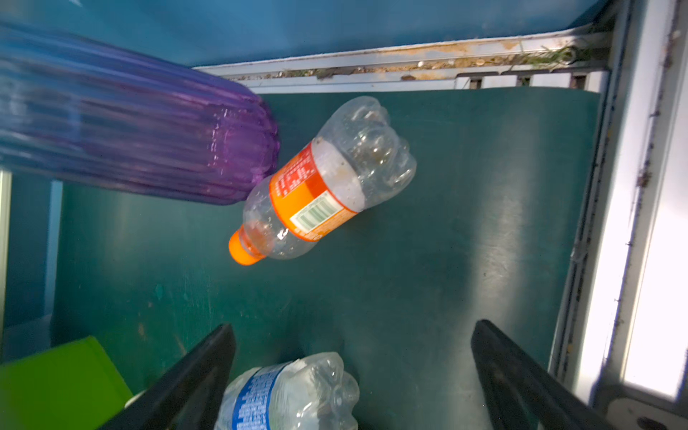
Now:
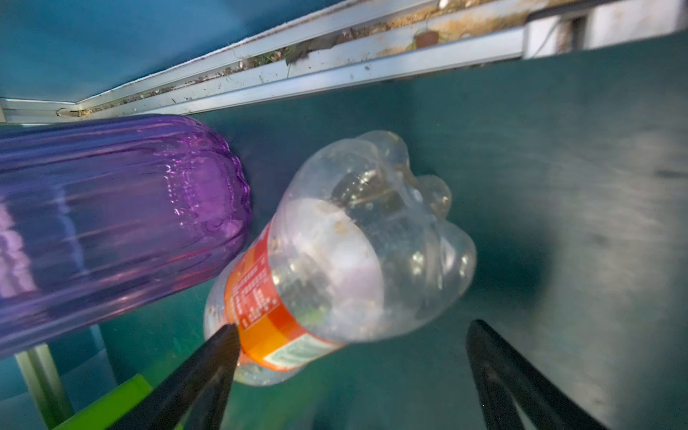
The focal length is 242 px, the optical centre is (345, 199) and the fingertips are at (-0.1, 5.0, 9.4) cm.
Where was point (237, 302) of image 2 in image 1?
[282, 182]
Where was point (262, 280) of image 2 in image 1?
[305, 162]
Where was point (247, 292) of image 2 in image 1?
[292, 173]
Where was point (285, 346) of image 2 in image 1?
[310, 203]
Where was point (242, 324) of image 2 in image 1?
[282, 193]
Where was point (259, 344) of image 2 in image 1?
[291, 206]
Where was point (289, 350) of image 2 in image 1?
[310, 208]
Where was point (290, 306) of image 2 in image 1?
[321, 173]
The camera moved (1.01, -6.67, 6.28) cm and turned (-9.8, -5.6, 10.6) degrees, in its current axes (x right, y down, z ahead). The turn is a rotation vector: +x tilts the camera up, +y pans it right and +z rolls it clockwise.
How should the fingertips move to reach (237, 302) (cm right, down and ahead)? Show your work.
In image 1: (282, 182)
Lens distortion: small
Corrected for the turn = (282, 182) rotated by (9.8, 5.6, -10.6) degrees = (300, 150)
Disparity in y = 150 − 302 = -152 px
Pixels from centre = 150 − 199 = -49 px
Depth = (focal length × move down − pixels from centre × move ahead) / disparity = (242 × (-6.67) − (-49) × 6.28) / (-152) = (-1614.14 − (-307.72)) / (-152) = -1306.42 / (-152) = 8.6 cm
Right of the camera ≈ -3.8 cm
Down from the camera ≈ 3.4 cm
Offset = (right, down, depth) − fingertips = (-3.8, 3.4, 8.6) − (-0.1, 5.0, 9.4) = (-3.7, -1.6, -0.8) cm
Between the fingers? no
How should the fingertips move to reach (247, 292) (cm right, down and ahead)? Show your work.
In image 1: (292, 173)
Lens distortion: small
Corrected for the turn = (292, 173) rotated by (9.8, 5.6, -10.6) degrees = (307, 139)
Disparity in y = 139 − 292 = -153 px
Pixels from centre = 139 − 199 = -60 px
Depth = (focal length × move down − pixels from centre × move ahead) / disparity = (242 × (-6.67) − (-60) × 6.28) / (-153) = (-1614.14 − (-376.8)) / (-153) = -1237.34 / (-153) = 8.1 cm
Right of the camera ≈ -3.3 cm
Down from the camera ≈ 2.9 cm
Offset = (right, down, depth) − fingertips = (-3.3, 2.9, 8.1) − (-0.1, 5.0, 9.4) = (-3.2, -2.1, -1.3) cm
Between the fingers? no
